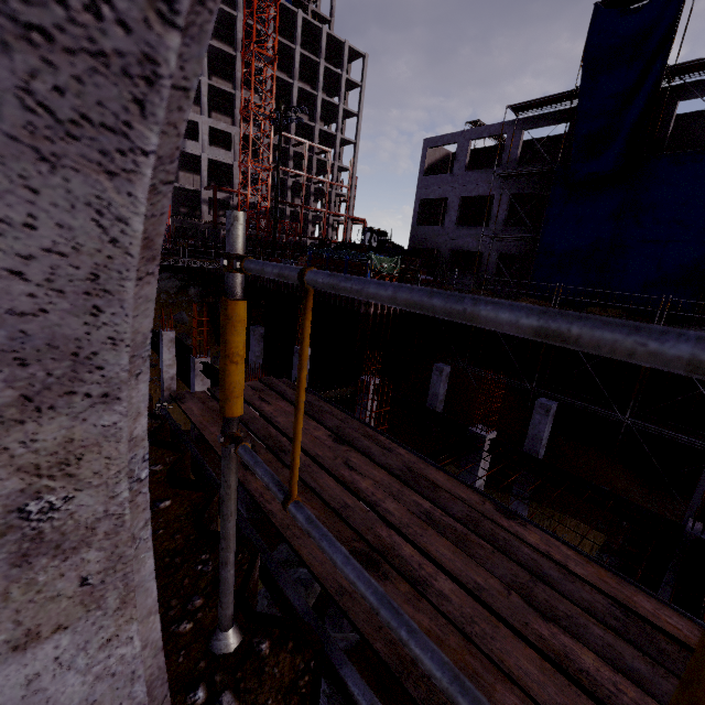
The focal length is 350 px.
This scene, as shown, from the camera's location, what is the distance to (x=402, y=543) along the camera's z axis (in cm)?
193

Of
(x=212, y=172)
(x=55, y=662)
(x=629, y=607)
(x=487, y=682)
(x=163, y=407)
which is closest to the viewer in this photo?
(x=55, y=662)

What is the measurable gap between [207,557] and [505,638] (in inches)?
52.4

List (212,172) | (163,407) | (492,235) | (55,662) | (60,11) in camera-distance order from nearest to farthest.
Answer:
1. (60,11)
2. (55,662)
3. (163,407)
4. (492,235)
5. (212,172)

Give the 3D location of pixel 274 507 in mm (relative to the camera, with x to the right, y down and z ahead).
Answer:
(-460, 916, 2086)

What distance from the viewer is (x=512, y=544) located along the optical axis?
2018 mm

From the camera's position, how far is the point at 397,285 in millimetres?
491

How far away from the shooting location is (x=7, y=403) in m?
0.43

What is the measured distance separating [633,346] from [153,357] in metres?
29.4

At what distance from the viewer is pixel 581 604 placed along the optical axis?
1692 millimetres

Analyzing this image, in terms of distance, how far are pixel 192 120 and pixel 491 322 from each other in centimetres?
5295

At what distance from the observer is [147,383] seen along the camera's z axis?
609 millimetres

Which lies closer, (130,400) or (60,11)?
(60,11)

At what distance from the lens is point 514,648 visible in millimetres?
1457

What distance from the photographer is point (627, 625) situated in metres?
1.62

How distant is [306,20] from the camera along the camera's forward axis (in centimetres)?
4725

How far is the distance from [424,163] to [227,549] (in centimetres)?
3372

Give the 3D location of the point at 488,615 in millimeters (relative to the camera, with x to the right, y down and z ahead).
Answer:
(612, 1181, 1585)

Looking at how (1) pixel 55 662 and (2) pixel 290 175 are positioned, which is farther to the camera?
(2) pixel 290 175

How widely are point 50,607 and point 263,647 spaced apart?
0.97m

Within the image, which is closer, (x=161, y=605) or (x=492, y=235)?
(x=161, y=605)

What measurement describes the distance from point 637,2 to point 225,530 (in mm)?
30055

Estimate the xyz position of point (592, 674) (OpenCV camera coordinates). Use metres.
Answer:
(0.94, 1.27, 1.39)
